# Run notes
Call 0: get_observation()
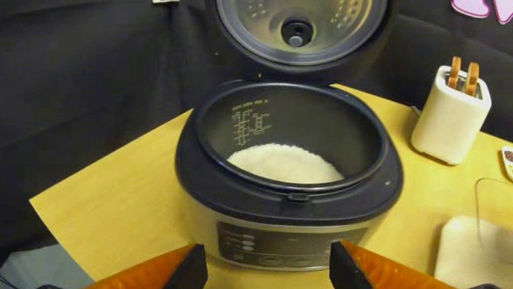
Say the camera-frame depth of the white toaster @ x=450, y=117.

42.0 centimeters.

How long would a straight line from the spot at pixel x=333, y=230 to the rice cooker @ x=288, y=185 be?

5.5 centimeters.

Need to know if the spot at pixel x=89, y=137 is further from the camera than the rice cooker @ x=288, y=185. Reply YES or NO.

YES.

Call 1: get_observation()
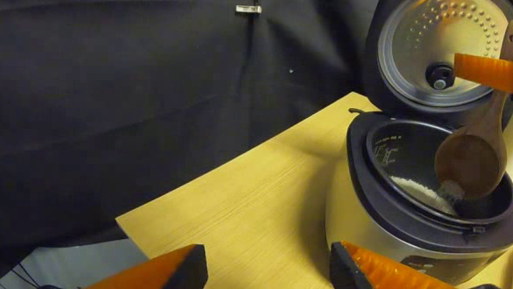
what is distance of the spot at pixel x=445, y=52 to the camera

28.1 centimeters.

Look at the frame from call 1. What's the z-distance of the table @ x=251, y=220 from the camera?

38.2 centimeters.

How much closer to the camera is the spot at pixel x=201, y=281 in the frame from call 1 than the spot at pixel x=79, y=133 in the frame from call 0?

62.7 centimeters.

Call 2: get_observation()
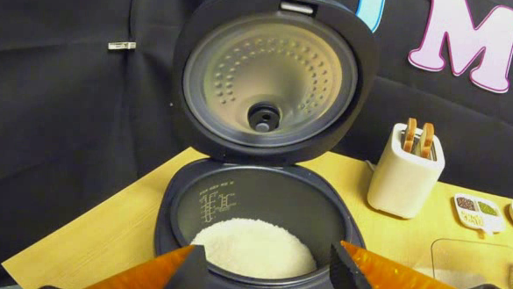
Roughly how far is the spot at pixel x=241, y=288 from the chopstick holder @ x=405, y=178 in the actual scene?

41.3 centimeters.

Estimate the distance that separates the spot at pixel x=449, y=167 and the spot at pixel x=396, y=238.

38.7 centimeters.

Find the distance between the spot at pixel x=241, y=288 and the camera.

21.8 centimeters.

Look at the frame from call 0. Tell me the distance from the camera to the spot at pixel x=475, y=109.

38.2 centimeters.

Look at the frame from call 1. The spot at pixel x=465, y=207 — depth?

30.7 centimeters.

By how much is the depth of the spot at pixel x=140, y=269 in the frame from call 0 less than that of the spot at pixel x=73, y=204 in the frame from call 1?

58.5 centimeters.

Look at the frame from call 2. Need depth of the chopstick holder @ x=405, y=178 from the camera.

49.0 centimeters.

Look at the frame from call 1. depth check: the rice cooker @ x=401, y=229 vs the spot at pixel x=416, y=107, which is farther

The spot at pixel x=416, y=107.

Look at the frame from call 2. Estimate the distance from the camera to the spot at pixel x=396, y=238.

48.0 centimeters.

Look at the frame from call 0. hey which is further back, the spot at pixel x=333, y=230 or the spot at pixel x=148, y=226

The spot at pixel x=148, y=226.

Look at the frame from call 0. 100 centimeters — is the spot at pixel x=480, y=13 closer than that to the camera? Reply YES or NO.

YES.

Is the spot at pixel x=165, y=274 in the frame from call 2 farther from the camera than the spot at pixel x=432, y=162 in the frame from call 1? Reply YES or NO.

NO.

